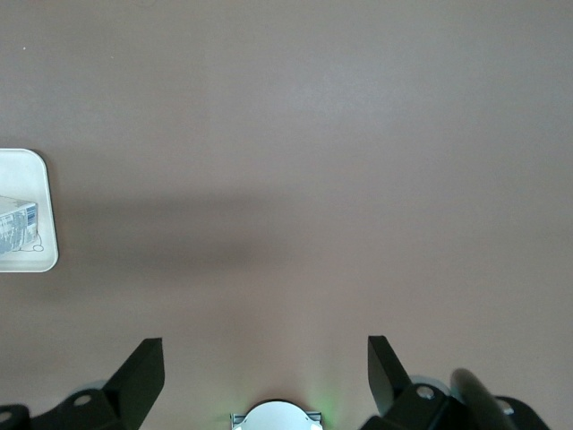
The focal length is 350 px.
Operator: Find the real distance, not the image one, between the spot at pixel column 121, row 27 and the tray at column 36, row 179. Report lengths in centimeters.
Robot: 29.6 cm.
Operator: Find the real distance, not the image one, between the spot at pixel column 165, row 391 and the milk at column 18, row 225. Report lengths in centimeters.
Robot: 41.3 cm.
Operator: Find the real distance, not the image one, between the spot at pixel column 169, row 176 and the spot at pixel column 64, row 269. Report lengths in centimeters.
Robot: 26.8 cm.
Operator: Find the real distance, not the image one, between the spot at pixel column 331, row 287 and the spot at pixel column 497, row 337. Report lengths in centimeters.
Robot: 35.1 cm.
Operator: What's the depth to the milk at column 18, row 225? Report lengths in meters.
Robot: 0.563 m.
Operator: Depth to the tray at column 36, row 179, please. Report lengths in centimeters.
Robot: 59.3 cm.
